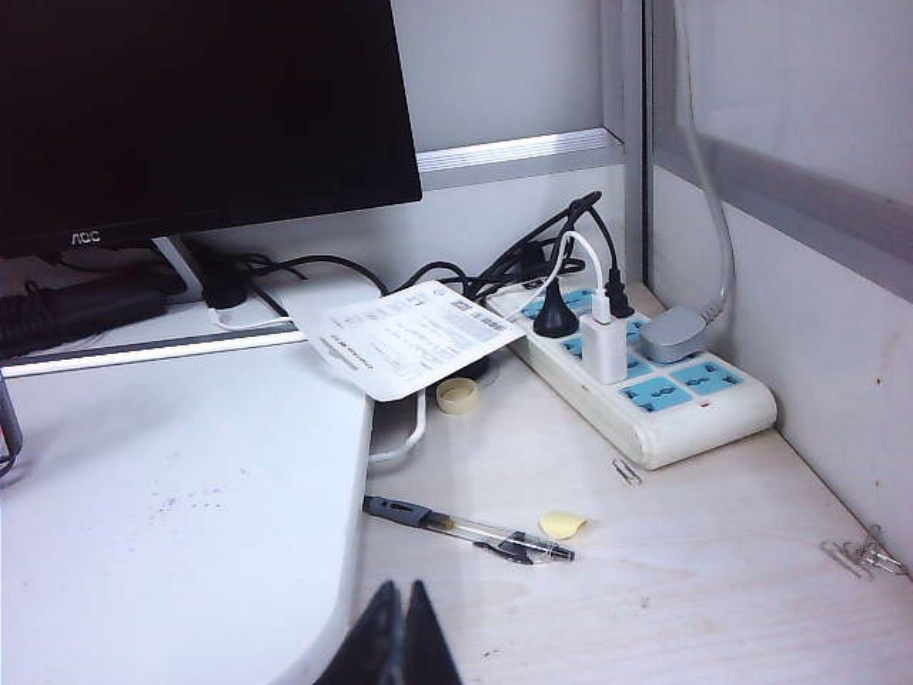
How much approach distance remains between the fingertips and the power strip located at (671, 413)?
About 26.3 centimetres

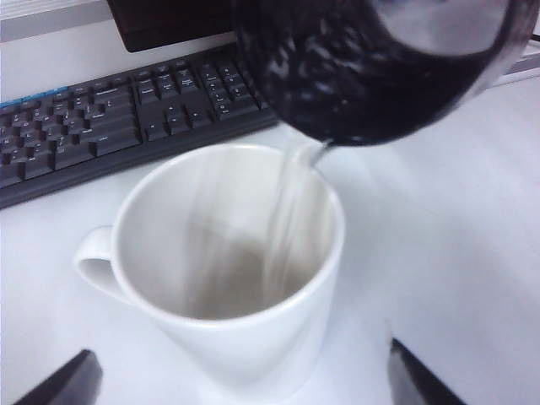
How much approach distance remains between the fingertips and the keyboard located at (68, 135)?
About 25.6 centimetres

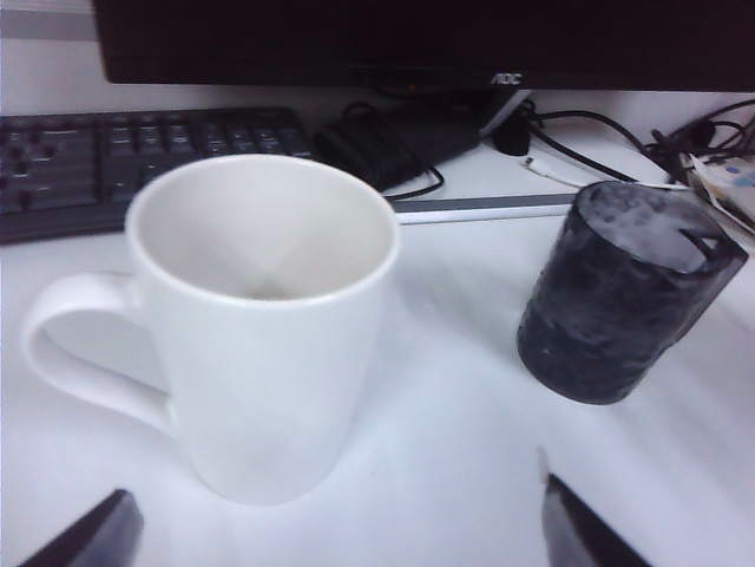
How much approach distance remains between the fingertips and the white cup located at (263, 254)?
About 11.6 centimetres

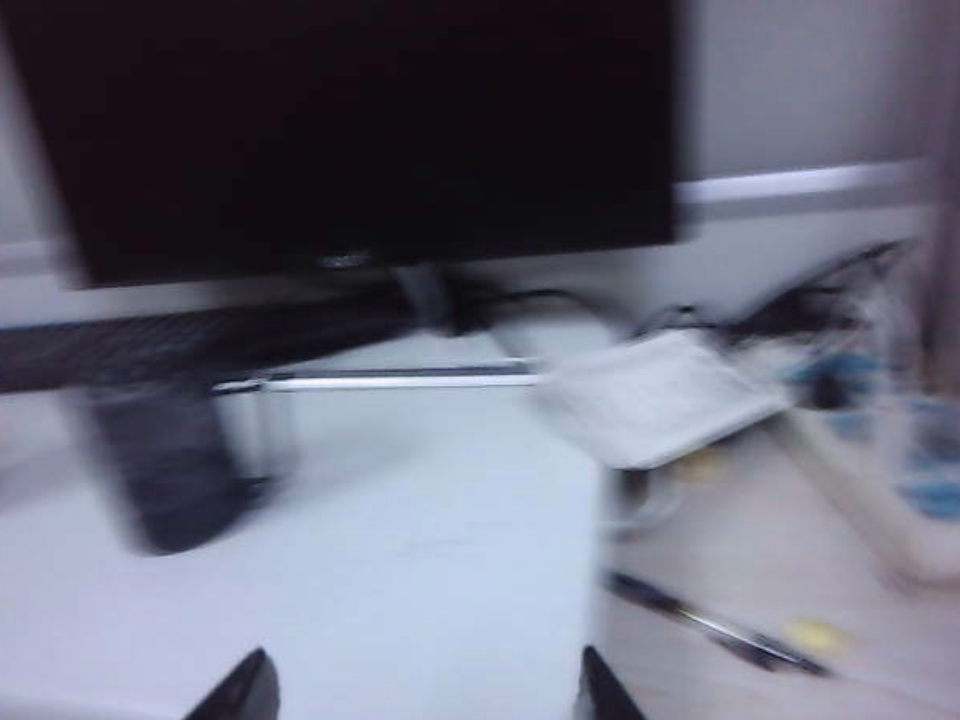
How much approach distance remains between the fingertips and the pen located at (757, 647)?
About 18.4 centimetres

